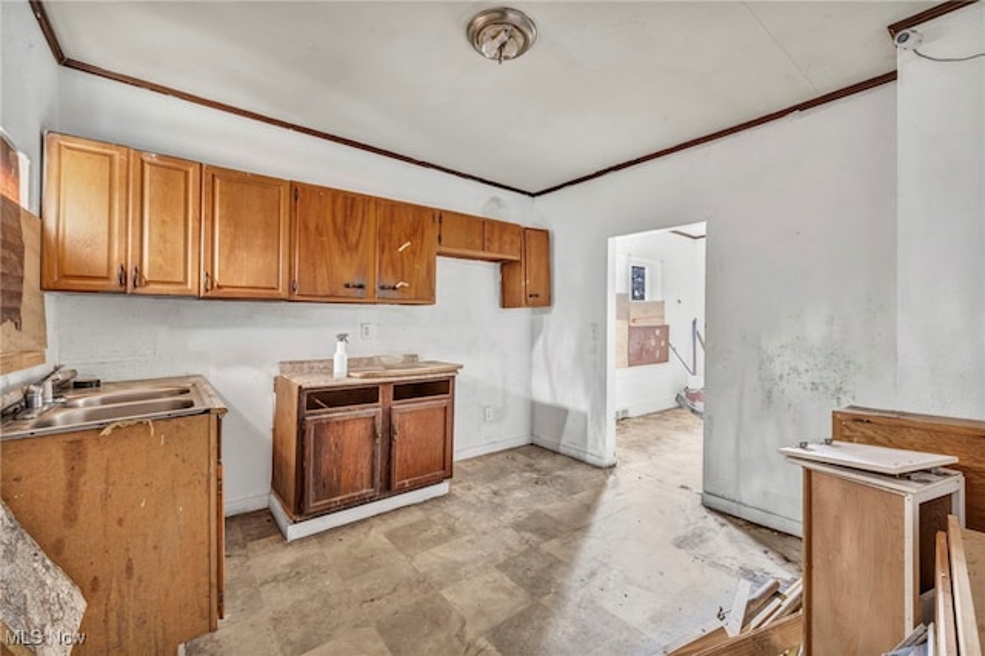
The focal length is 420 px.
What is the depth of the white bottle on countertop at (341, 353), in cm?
283.0
